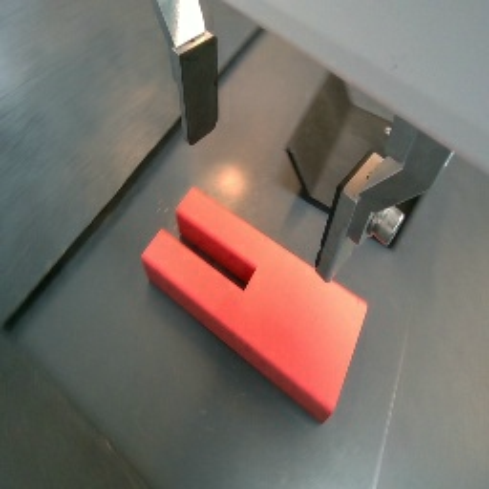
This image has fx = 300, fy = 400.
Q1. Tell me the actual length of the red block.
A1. approx. 14.9 cm

